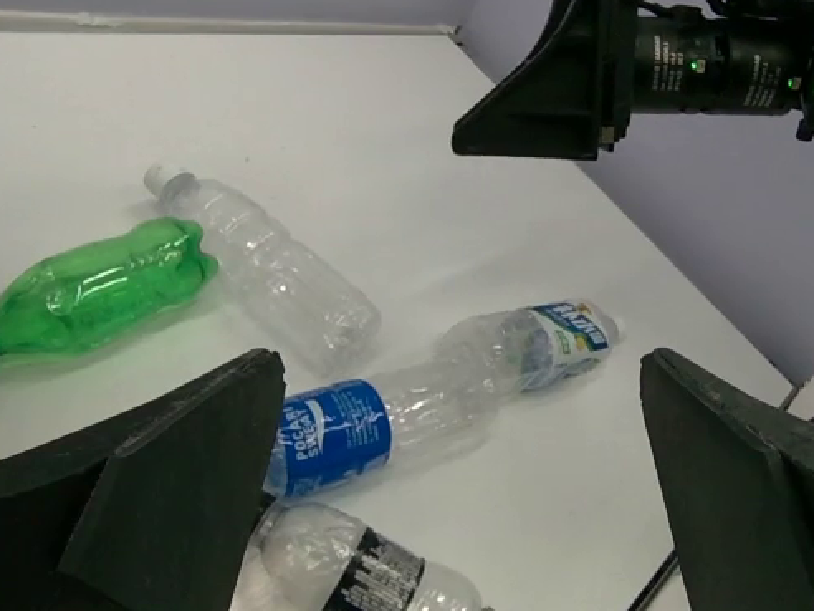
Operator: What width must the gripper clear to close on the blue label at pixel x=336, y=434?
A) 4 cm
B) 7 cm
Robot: B
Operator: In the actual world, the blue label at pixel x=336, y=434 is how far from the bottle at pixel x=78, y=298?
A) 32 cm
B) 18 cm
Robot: B
